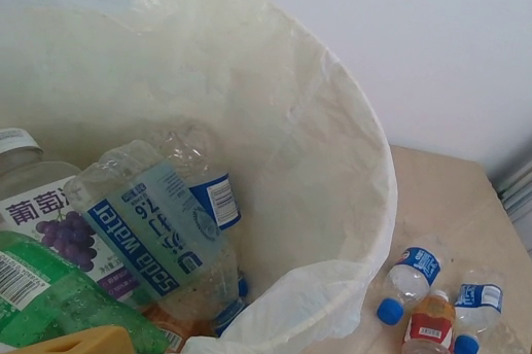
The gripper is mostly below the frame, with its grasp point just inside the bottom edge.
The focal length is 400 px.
Prompt: how to center the jaws on the bag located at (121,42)? left or right, up or down, how much
Answer in a sentence.
Response: The offset is 149 mm left and 44 mm up.

Prompt: Distance the end effector must still advance to draw level with the bag? Tell me briefly.
Response: 234 mm from the fingertips.

